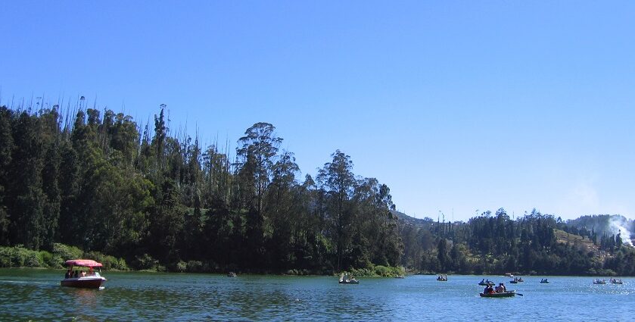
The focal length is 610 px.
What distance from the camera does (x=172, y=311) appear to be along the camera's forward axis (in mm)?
37369

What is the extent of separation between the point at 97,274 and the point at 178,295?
8778 mm

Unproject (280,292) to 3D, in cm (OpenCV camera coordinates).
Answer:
(-359, 1267, 5928)

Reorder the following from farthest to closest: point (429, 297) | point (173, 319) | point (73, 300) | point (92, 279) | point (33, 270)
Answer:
point (33, 270)
point (429, 297)
point (92, 279)
point (73, 300)
point (173, 319)

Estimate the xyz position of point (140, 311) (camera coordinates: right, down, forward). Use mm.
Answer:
(-10389, 8838, 35930)

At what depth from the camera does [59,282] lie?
58.0 metres

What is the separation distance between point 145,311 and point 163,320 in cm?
438

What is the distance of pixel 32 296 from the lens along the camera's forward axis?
41.8m

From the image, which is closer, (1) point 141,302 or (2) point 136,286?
(1) point 141,302

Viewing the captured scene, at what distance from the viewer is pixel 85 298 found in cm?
4327

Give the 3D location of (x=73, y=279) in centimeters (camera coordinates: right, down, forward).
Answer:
(-2089, 1016, 5233)

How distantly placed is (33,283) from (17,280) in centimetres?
347

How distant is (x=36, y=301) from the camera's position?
39051 mm

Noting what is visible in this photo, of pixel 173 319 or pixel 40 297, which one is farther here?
pixel 40 297

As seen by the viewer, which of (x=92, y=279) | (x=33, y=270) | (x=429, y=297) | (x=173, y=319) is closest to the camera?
(x=173, y=319)

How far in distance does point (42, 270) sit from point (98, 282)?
32316mm

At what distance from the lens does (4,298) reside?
3933cm

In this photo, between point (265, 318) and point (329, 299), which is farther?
point (329, 299)

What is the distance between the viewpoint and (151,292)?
50.2m

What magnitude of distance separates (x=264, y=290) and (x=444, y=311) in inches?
802

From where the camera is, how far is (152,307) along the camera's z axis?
38.8 metres

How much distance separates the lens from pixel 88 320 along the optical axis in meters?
31.4

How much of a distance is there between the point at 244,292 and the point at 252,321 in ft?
73.6
